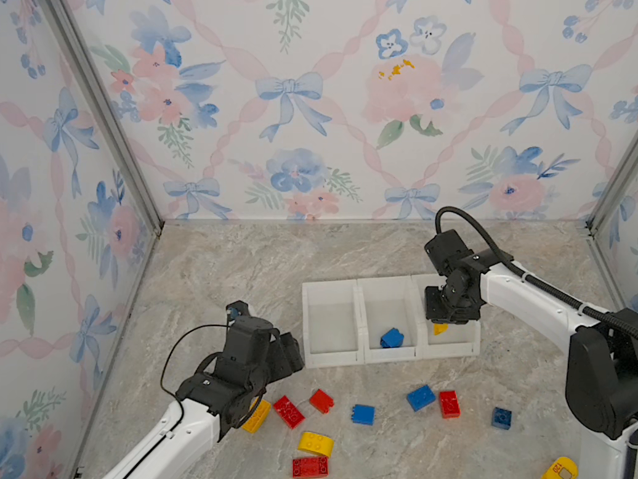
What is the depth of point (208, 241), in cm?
119.6
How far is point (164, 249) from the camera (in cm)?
117.7
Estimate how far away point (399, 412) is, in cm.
90.8
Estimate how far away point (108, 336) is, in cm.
104.9
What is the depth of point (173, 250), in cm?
117.9
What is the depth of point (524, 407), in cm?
91.5
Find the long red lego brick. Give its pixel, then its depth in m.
(290, 413), 0.889 m
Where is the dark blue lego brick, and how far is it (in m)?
(502, 418), 0.882 m
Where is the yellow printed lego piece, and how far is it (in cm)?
(560, 478), 80.1 cm
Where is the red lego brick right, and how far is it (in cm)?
(448, 399), 91.1 cm
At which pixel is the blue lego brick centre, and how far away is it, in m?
(361, 414), 0.907 m
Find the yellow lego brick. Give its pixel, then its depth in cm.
(323, 444), 85.3 cm
